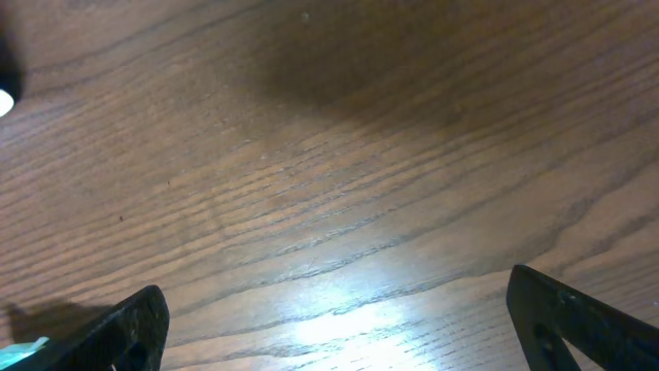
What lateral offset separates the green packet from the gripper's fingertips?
17.8 cm to the left, more or less.

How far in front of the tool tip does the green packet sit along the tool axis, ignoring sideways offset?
6.0 cm more.

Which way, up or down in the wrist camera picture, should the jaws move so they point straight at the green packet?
Down in the wrist-cam view.

